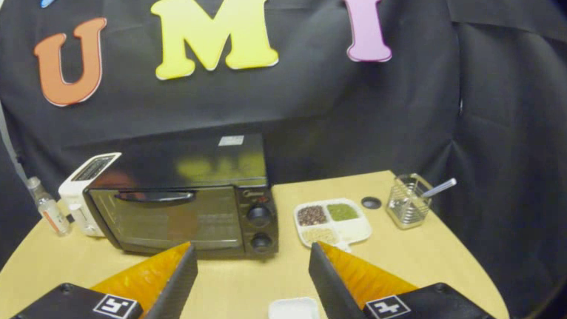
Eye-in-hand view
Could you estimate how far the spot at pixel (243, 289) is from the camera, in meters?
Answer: 0.350 m
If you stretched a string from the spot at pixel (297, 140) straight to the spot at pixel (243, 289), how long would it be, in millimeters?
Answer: 502 mm
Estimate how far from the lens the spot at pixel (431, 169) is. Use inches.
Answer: 32.5 in
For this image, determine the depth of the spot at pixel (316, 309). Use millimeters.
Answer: 289 mm
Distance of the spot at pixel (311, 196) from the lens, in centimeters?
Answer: 61.5 cm
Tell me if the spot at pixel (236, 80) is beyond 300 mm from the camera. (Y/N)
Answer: Y
